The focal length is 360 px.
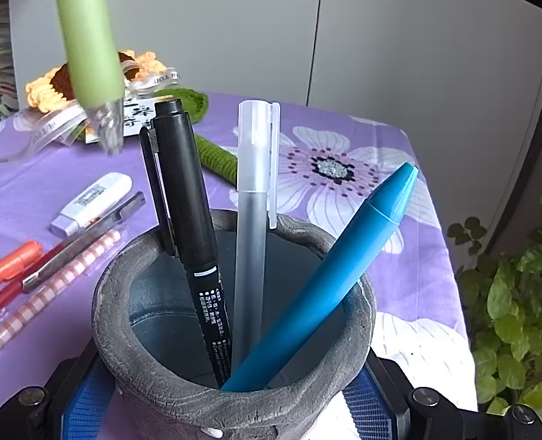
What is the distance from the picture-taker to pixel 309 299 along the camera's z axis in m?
0.09

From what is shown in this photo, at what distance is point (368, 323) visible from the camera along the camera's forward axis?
0.275ft

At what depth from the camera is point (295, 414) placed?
2.52 inches

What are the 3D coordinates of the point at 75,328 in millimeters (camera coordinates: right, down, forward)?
(-107, 61, 174)

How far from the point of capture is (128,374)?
67mm

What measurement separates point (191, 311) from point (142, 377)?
0.05m

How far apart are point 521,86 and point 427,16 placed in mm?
258

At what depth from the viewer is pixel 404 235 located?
0.29 m

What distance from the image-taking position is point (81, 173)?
312mm

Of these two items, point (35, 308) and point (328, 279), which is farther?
point (35, 308)

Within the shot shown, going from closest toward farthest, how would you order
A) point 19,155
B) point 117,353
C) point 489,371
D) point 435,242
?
point 117,353 → point 435,242 → point 19,155 → point 489,371

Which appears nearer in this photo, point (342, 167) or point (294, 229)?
point (294, 229)

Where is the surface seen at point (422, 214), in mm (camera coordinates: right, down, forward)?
(143, -5, 323)

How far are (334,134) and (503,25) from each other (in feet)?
1.66

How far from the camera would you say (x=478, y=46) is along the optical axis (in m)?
0.60

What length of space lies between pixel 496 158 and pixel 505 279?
0.44 m

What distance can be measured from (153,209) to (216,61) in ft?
1.85

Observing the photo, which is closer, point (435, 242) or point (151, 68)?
point (435, 242)

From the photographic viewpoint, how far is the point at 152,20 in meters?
0.69

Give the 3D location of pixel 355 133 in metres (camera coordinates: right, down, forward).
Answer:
(0.118, -0.119, 0.481)

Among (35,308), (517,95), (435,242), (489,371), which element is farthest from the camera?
(517,95)

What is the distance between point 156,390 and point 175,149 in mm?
57

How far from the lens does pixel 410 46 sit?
0.64m
